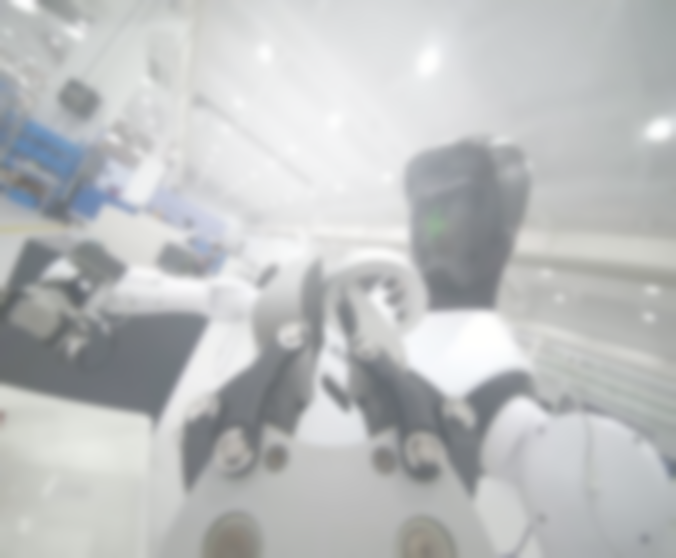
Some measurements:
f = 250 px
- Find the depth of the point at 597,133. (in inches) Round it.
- About 134 inches from the camera.
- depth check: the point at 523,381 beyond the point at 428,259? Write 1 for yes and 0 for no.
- 0
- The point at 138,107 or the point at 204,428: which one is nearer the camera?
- The nearer one is the point at 204,428.
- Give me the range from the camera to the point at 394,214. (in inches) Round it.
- That's 277 inches.
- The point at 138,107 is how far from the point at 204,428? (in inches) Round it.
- roughly 348 inches
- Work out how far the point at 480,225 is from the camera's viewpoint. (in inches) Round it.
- Depth: 14 inches.
